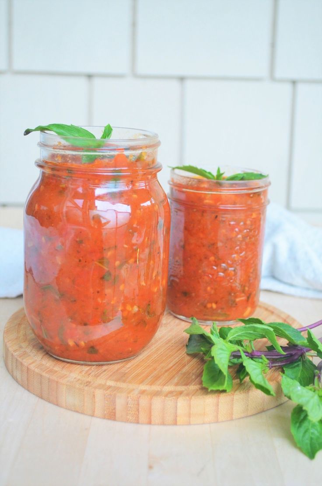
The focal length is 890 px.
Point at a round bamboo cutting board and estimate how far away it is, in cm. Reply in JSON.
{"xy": [137, 378], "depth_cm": 62.7}
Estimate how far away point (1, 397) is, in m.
0.620
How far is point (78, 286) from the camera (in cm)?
61.8
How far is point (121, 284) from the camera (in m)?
0.623
